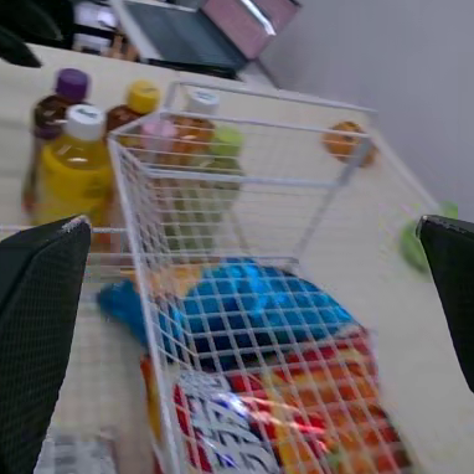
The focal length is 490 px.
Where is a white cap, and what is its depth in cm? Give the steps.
Pixel: (86, 120)
Endpoints: (66, 120), (105, 124)
Apparent size = √((105 − 66)² + (124 − 120)²) = 39 px
Physical size ≈ 2.9 cm
Depth = focal length × physical size ÷ apparent size = 490 × 2.9 ÷ 39 = 36.4 cm
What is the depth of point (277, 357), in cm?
34.6
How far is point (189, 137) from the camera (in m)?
0.405
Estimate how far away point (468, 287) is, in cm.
8.4
